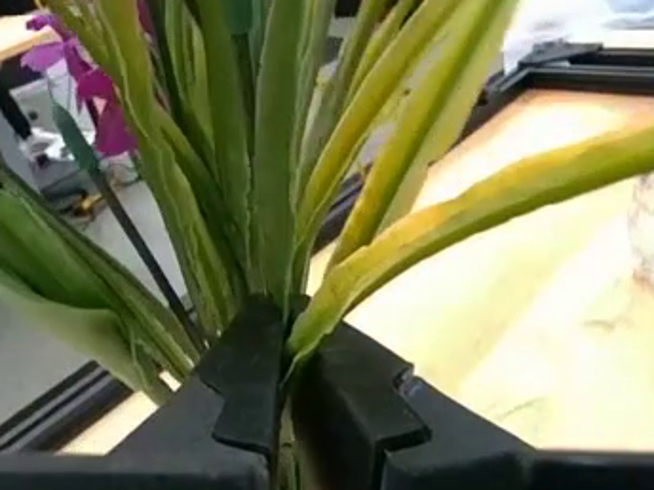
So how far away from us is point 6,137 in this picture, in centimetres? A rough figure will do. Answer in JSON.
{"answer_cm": 187}
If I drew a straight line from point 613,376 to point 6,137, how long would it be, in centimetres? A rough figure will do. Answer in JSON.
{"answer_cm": 197}
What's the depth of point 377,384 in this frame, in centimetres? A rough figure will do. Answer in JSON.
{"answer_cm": 7}
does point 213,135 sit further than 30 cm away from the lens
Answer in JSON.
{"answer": false}
